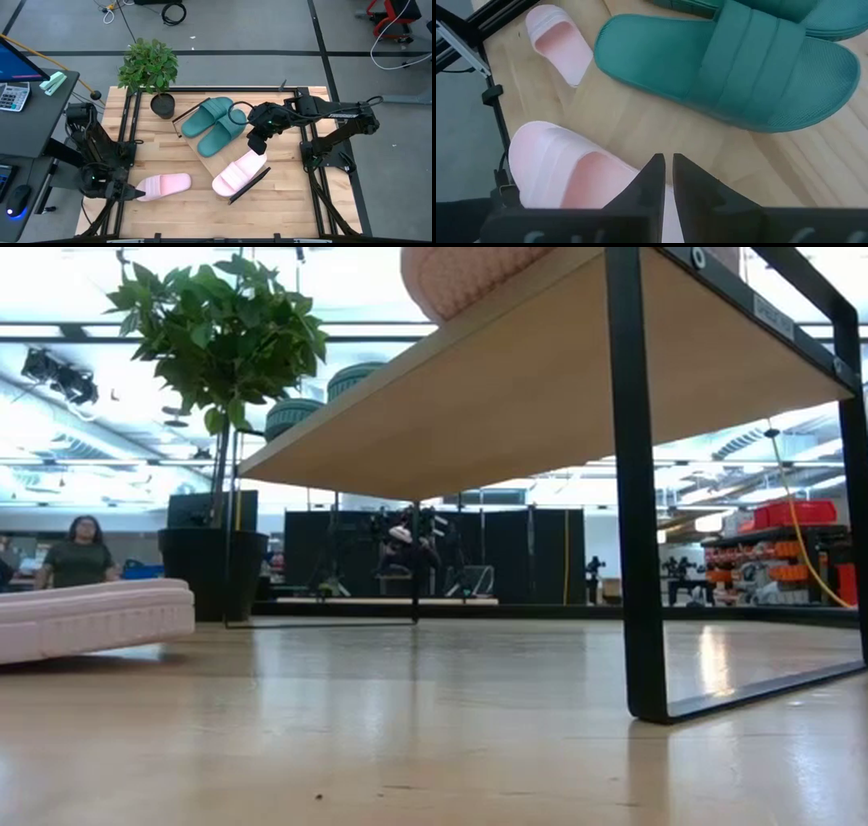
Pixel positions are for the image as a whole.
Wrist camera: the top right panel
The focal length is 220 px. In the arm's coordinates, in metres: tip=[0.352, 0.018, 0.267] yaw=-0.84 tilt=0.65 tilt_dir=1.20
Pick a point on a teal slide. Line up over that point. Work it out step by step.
Teal slide: at (739, 61)
Where the gripper would land: (709, 167)
Error right in the picture ≈ 0.043 m
Error up in the picture ≈ 0.084 m
Picture right, in the arm's axes = (cos(yaw), sin(yaw)) = (cos(-0.84), sin(-0.84)) = (0.667, -0.745)
Picture up, in the arm's axes = (-sin(yaw), cos(yaw)) = (0.745, 0.667)
Move = error right · picture right + error up · picture up = 0.043 · (0.667, -0.745) + 0.084 · (0.745, 0.667) = (0.091, 0.024) m
New position = tip + move = (0.352, 0.018) + (0.091, 0.024) = (0.443, 0.042) m
Distance to move = √(0.091² + 0.024²) = 0.094 m
Lined up before the move (within 0.02 m)? 0.094 ≥ 0.02, so no
